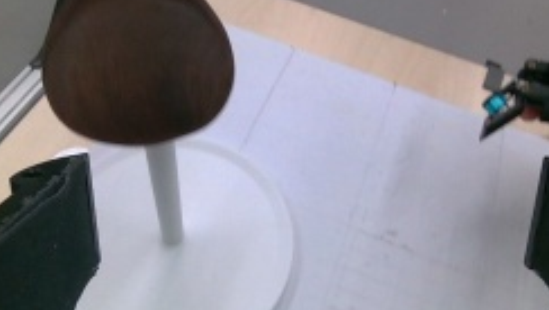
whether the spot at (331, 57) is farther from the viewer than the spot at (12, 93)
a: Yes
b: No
b
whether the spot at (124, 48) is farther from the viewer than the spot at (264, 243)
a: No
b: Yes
a
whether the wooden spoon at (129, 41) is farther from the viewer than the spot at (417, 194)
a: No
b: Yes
a
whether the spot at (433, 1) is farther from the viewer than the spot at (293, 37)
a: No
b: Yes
b
